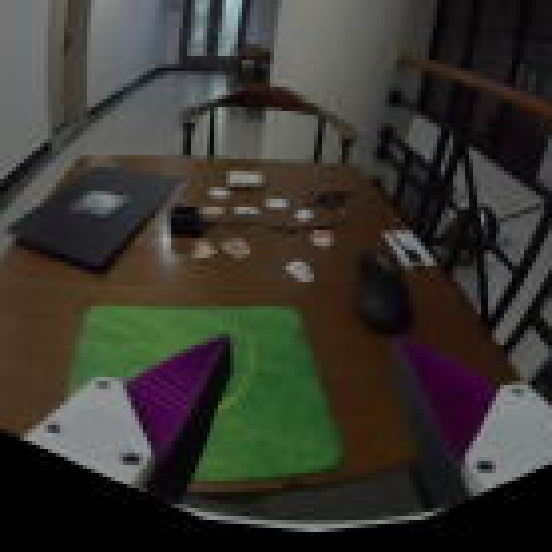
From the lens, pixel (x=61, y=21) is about 2.1m away.
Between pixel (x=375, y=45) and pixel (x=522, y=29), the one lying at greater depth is pixel (x=522, y=29).
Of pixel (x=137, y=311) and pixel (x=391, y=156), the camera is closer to pixel (x=137, y=311).
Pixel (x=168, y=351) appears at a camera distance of 0.4m.
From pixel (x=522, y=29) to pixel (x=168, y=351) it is 4.4m.
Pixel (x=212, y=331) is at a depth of 0.4m.
